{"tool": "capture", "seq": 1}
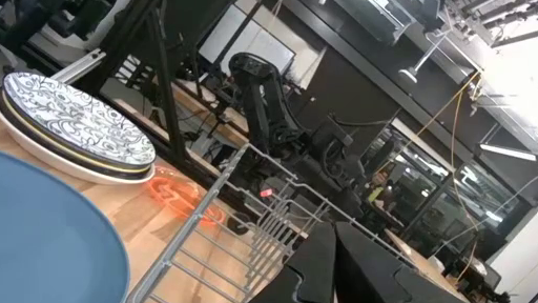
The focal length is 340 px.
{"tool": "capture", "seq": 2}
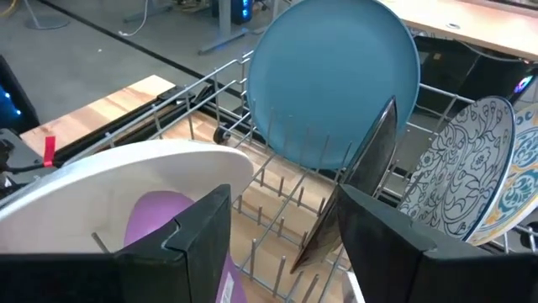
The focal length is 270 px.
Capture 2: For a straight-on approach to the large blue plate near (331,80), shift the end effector 88 millimetres to the right and 7 millimetres up.
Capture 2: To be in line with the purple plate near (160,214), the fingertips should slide 80 millimetres to the left.
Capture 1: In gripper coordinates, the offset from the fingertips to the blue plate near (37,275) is 240 millimetres to the left, 122 millimetres down and 142 millimetres forward.
